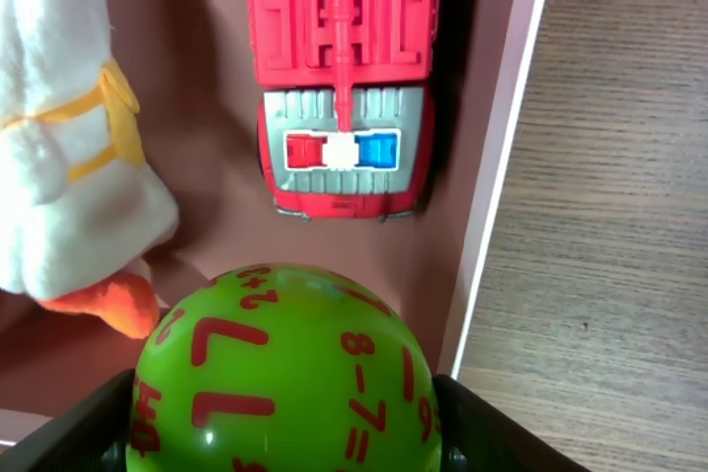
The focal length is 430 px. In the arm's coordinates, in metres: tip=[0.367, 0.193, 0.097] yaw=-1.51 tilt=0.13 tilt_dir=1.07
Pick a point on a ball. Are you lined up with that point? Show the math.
Ball: pixel (283, 387)
Spot straight below the gripper: (319, 228)
Offset right in the image ≈ 0.001 m
Offset up in the image ≈ 0.017 m, after correcting for the viewing angle (in raw pixels, the point is below the landing spot)
Image right, in the arm's axes = (cos(yaw), sin(yaw)) = (cos(-1.51), sin(-1.51)) = (0.061, -0.998)
Image up, in the arm's axes = (-sin(yaw), cos(yaw)) = (0.998, 0.061)
Move = offset right · image right + offset up · image up = 0.001 · (0.061, -0.998) + 0.017 · (0.998, 0.061) = (0.017, 0.000) m
Goal = tip + move = (0.367, 0.193) + (0.017, 0.000) = (0.384, 0.193) m
Length of the move = √(0.017² + 0.000²) = 0.017 m
Lined up (within 0.02 m)? 0.017 < 0.02, so yes
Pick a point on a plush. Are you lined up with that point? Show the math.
Plush: pixel (41, 196)
Spot straight below the gripper: (319, 228)
Offset right in the image ≈ -0.081 m
Offset up in the image ≈ 0.031 m
Image right, in the arm's axes = (cos(yaw), sin(yaw)) = (cos(-1.51), sin(-1.51)) = (0.061, -0.998)
Image up, in the arm's axes = (-sin(yaw), cos(yaw)) = (0.998, 0.061)
Move = offset right · image right + offset up · image up = -0.081 · (0.061, -0.998) + 0.031 · (0.998, 0.061) = (0.026, 0.083) m
Goal = tip + move = (0.367, 0.193) + (0.026, 0.083) = (0.393, 0.276) m
Length of the move = √(0.026² + 0.083²) = 0.087 m
Lined up (within 0.02 m)? 0.087 ≥ 0.02, so no
